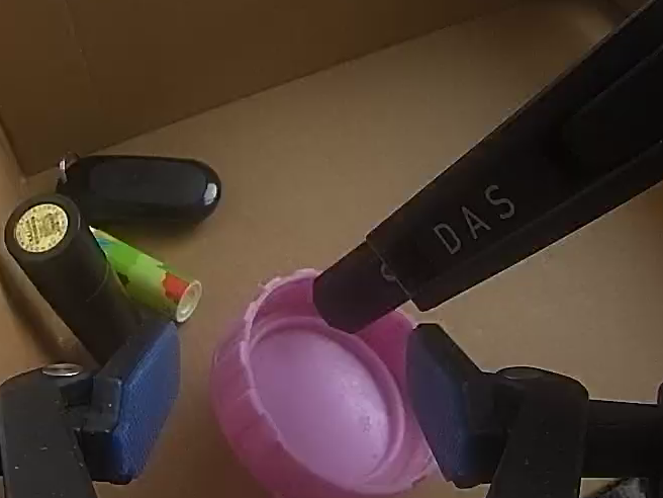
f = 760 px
Which way should the gripper drift, right or left, to bump into the black key fob?
Answer:
left
If the gripper ignored the item closer to the image's top edge, which of the black key fob or the black cylinder at x=74, y=272 would it pick?
Answer:
the black cylinder
Say the black key fob is blown rightward. Does it drift toward the middle or the edge of the image?
Answer:
the middle
In a y-up frame laid over the photo, is the y component of the offset vector from the black cylinder at x=74, y=272 toward the black key fob negative or positive?
Answer:
positive
